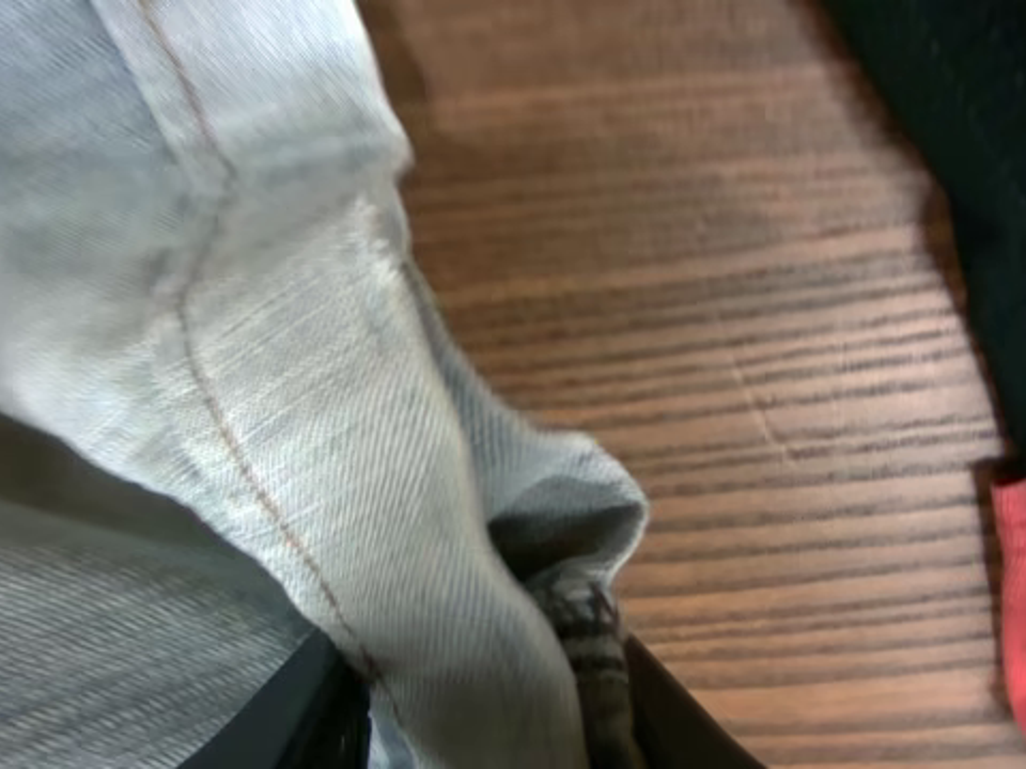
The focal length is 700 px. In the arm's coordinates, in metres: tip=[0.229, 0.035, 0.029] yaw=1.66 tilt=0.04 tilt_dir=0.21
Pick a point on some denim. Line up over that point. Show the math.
Denim: at (114, 161)
Where the gripper would land: (483, 636)
Gap right in the image ≈ -0.054 m
Gap up in the image ≈ 0.057 m
Image right, in the arm's axes = (cos(yaw), sin(yaw)) = (cos(1.66), sin(1.66)) = (-0.089, 0.996)
Image up, in the arm's axes = (-sin(yaw), cos(yaw)) = (-0.996, -0.089)
Move = gap right * image right + gap up * image up = -0.054 * (-0.089, 0.996) + 0.057 * (-0.996, -0.089) = (-0.052, -0.059) m
New position = tip + move = (0.229, 0.035) + (-0.052, -0.059) = (0.177, -0.024) m
Distance to move = sqrt((-0.052)^2 + (-0.059)^2) = 0.079 m
Already lined up (within 0.02 m)? 0.079 >= 0.02, so no
